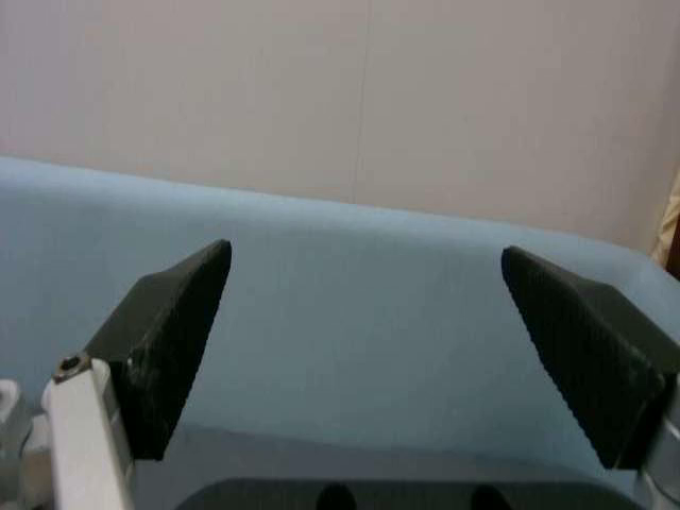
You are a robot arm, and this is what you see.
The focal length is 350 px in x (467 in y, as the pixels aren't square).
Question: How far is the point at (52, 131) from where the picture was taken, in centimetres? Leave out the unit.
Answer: 46.7

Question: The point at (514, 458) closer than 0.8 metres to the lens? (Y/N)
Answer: Y

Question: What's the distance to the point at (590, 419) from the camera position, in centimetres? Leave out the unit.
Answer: 8.9

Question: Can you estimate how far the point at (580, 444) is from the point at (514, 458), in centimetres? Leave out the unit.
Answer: 8.1

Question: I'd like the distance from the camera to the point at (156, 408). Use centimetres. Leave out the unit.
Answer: 8.0

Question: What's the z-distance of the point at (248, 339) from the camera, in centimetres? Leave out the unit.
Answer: 40.8

